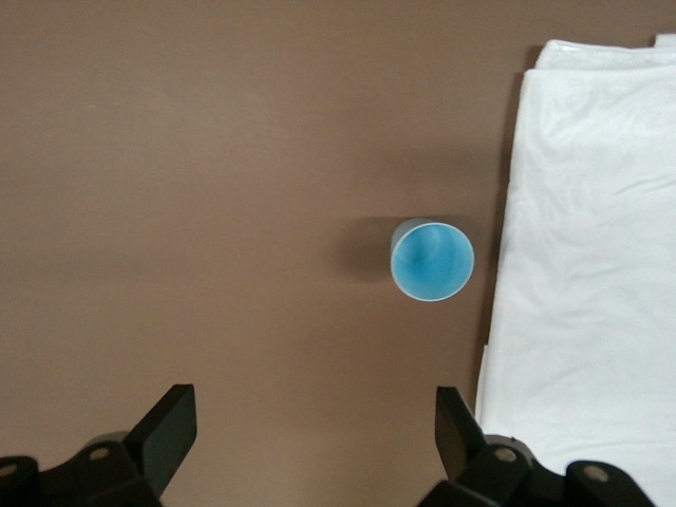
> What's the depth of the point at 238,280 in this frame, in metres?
0.470
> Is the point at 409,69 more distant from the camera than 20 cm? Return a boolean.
True
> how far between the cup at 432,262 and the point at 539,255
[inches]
4.7
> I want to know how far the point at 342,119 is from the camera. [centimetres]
42.5
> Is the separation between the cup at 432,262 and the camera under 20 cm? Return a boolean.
False
